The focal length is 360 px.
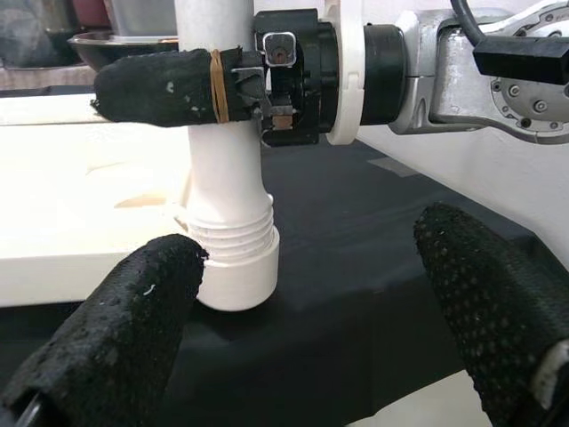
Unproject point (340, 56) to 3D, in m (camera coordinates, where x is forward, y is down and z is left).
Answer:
(0.148, -0.065, -0.022)

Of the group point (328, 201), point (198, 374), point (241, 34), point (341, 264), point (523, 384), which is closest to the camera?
point (523, 384)

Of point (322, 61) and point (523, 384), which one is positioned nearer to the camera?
point (523, 384)

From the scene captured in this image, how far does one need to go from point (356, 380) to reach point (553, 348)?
24.0 cm

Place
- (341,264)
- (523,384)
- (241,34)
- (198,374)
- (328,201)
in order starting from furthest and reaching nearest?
(328,201) > (341,264) > (198,374) > (241,34) > (523,384)

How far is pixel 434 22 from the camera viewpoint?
15.3cm

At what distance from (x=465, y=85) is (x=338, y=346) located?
0.585ft

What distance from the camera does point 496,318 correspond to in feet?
0.222

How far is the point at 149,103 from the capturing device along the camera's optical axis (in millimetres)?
140

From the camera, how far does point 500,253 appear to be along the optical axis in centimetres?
7.3

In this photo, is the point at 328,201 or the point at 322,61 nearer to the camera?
the point at 322,61

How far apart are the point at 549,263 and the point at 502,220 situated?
5.5 cm

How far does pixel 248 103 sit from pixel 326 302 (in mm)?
145

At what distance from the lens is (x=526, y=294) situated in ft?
0.209

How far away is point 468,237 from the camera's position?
80 millimetres

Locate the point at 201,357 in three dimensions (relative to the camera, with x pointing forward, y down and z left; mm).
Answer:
(204, 79, 49)

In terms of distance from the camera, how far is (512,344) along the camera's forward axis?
6.4cm

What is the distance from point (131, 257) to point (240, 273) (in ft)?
0.452

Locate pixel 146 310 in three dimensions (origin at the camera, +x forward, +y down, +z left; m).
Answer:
(0.068, 0.018, 0.026)

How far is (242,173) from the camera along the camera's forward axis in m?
0.190

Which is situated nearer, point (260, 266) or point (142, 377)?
point (142, 377)

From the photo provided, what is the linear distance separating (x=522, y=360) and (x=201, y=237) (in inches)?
6.84

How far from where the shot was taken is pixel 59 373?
0.176 feet
